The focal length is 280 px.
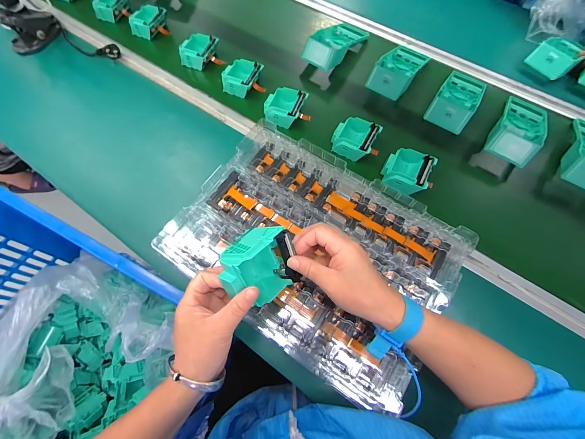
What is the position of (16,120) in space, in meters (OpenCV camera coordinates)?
(-0.593, -0.211, 0.598)

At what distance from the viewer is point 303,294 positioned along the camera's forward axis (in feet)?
1.290

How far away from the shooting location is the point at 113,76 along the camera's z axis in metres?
0.659

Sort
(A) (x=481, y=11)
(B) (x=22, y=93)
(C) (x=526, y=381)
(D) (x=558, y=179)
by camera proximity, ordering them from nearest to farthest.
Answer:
(C) (x=526, y=381), (D) (x=558, y=179), (B) (x=22, y=93), (A) (x=481, y=11)

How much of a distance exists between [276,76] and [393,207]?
1.471 feet

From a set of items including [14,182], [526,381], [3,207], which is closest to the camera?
[526,381]

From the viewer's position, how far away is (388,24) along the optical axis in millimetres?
1065

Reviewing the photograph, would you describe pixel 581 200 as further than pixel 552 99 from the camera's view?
No

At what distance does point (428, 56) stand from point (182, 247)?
0.718 metres

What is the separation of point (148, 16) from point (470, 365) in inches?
37.79

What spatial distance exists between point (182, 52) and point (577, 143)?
0.860 m

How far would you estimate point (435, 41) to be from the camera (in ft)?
3.175

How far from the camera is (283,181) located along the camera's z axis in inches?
18.25

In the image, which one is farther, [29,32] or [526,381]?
[29,32]

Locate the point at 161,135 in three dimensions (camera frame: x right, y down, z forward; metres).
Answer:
(-0.271, -0.174, 0.575)

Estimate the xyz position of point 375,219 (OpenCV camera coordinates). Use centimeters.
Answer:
(13.1, 0.0, 43.7)

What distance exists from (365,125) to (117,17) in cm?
73.1

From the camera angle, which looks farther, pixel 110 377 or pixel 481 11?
pixel 481 11

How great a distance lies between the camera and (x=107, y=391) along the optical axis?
0.621 m

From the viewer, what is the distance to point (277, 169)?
0.476m

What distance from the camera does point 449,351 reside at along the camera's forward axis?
11.33 inches

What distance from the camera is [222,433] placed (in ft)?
1.454

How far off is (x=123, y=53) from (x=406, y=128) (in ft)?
2.291
